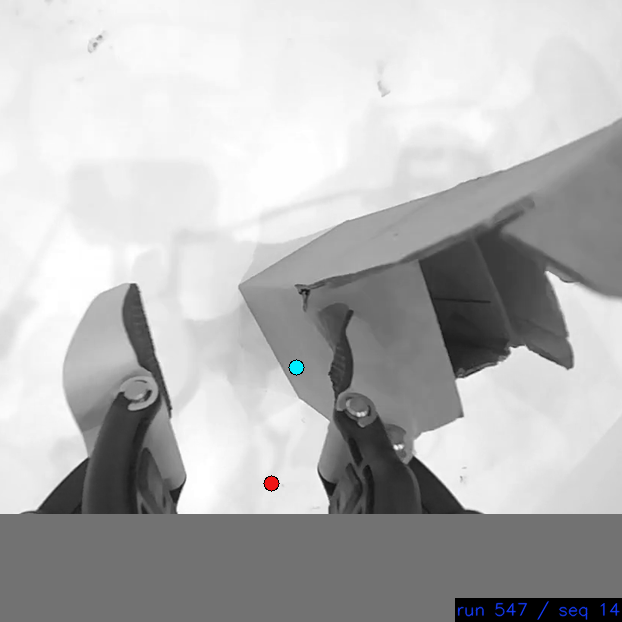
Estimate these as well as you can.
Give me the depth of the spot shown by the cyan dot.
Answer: 177 millimeters
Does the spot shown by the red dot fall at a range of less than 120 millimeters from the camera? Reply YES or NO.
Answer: NO
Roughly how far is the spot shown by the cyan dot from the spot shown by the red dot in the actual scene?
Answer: 87 millimeters
